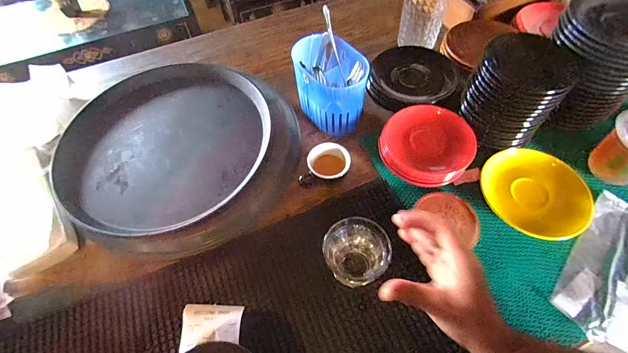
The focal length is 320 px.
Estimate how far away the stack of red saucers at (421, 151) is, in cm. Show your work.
Endpoints: (378, 146), (477, 146)
Actual size ≈ 15.7 cm
Apparent size = 477 − 378 = 99 px
Distance from the camera = focal length × actual size / apparent size = 320 × 15.7 / 99 = 50.7 cm
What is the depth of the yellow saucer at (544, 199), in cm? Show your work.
Endpoints: (482, 194), (592, 194)
Actual size ≈ 16.2 cm
Apparent size = 592 − 482 = 110 px
Distance from the camera = focal length × actual size / apparent size = 320 × 16.2 / 110 = 47.1 cm
